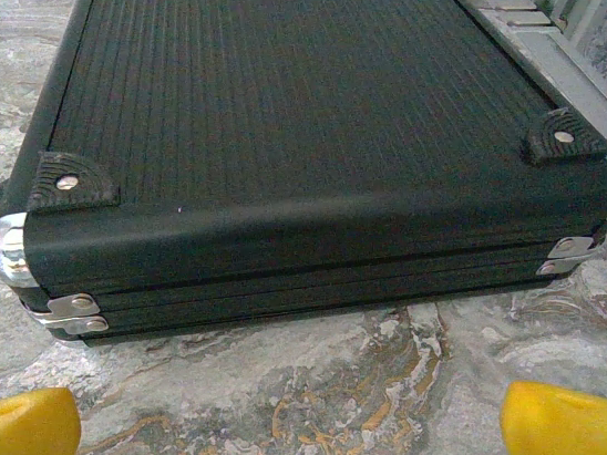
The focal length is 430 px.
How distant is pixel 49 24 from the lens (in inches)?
12.81

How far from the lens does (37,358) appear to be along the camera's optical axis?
0.513 feet

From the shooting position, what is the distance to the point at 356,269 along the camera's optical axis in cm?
14.6

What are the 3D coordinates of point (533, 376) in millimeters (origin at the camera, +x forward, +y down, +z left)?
(163, 56, -86)

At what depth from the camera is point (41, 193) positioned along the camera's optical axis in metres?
0.120

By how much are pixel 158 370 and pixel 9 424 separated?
0.087 meters

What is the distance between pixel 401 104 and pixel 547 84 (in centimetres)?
6.3

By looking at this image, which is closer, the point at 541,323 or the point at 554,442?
the point at 554,442

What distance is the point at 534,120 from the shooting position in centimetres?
16.2

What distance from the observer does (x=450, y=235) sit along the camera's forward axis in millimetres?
141

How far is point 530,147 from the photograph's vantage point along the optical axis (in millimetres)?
149

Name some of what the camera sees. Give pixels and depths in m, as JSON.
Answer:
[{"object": "black case", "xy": [307, 143], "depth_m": 0.148}]

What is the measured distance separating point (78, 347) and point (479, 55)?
205 mm

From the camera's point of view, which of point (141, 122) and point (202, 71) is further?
point (202, 71)

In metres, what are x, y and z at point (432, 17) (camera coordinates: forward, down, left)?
(0.216, -0.103, -0.063)

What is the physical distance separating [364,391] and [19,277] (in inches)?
4.64

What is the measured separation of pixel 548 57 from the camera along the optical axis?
0.358 m

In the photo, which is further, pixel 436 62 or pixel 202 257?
pixel 436 62
